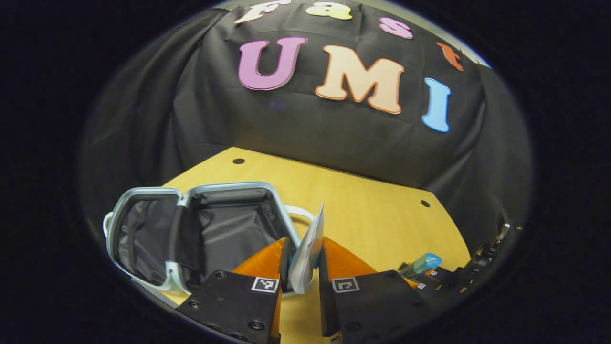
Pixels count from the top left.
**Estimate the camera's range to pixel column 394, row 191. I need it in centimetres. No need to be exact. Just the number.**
57

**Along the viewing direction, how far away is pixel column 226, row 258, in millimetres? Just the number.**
220

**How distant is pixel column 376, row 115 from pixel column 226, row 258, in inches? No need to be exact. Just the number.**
26

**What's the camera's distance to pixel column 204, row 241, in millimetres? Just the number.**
236

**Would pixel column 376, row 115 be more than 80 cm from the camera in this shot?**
no

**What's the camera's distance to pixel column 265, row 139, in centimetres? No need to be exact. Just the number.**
66

